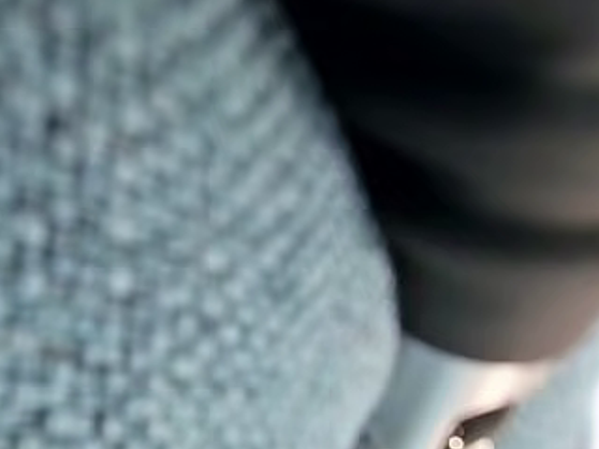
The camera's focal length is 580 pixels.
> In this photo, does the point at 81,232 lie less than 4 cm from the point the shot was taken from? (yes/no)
no
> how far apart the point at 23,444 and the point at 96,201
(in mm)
Straight line: 29 mm.
